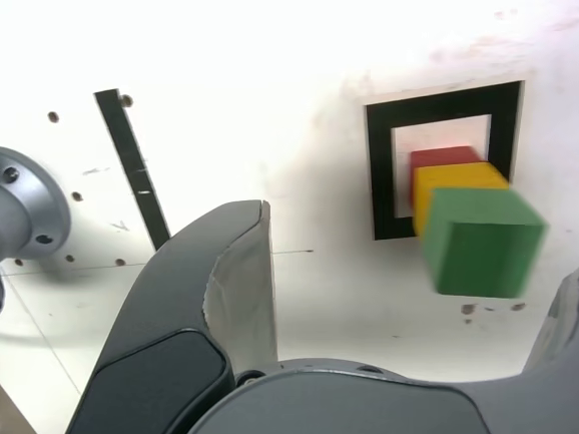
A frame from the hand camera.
The segment joining the green cube seen at [483, 236] and the yellow cube seen at [481, 174] has a length of 6 centimetres.
The green cube seen at [483, 236] is approximately 5 centimetres in width.
